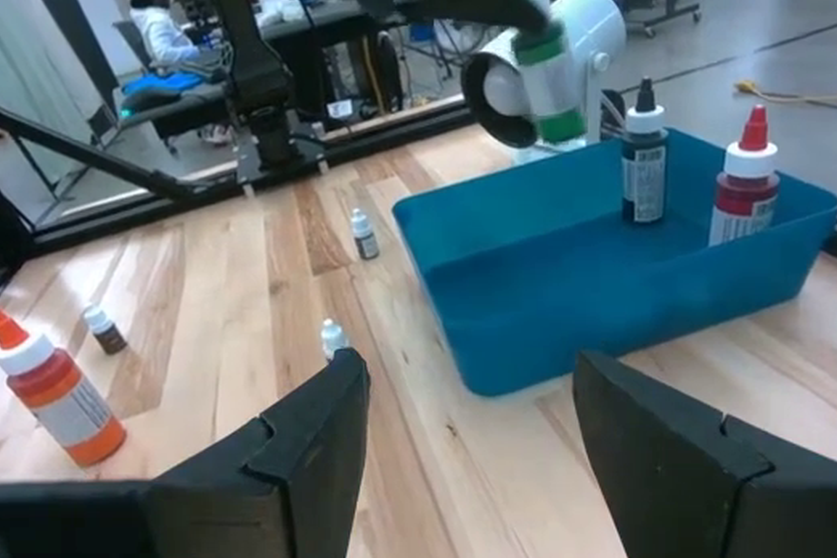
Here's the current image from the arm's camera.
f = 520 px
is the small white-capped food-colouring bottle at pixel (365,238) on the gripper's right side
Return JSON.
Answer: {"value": false}
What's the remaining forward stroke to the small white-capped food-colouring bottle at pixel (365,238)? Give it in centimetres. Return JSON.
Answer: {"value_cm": 38.0}
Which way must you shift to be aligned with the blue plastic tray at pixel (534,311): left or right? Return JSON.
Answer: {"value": "right"}
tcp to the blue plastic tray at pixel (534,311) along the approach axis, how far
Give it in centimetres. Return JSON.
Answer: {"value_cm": 16.6}
